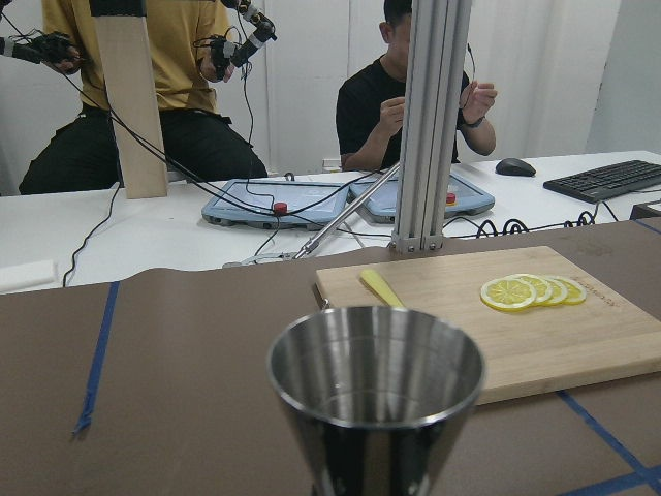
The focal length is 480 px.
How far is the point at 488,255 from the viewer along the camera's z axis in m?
0.629

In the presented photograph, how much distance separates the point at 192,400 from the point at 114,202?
85.0 cm

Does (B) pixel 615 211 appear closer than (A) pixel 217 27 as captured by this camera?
Yes

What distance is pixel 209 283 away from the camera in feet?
1.938

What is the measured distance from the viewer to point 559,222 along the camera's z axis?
104.5 centimetres

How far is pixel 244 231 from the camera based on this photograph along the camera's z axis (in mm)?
975

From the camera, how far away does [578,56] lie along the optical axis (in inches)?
87.60

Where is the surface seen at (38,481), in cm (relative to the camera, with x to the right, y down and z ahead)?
(-20.8, 16.4, 34.0)

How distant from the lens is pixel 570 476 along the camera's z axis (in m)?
0.349

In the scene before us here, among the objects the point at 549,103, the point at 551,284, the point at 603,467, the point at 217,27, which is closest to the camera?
the point at 603,467

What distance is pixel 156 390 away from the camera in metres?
0.424

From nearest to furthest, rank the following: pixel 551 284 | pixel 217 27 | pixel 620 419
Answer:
pixel 620 419 → pixel 551 284 → pixel 217 27

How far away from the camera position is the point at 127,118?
1.070 metres

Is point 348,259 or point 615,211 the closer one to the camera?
point 348,259

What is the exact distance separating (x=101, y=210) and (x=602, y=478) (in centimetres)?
105.5

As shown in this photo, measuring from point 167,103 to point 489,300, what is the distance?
125.4 cm

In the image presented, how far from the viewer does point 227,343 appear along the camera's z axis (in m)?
0.484

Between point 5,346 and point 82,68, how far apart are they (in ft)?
4.157

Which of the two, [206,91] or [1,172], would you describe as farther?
[1,172]

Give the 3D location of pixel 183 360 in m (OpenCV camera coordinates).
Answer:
(-0.142, 0.105, 0.460)

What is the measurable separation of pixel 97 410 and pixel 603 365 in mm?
446

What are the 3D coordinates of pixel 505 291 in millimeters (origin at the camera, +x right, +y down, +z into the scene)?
(194, 46, 535)

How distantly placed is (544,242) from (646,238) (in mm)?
165
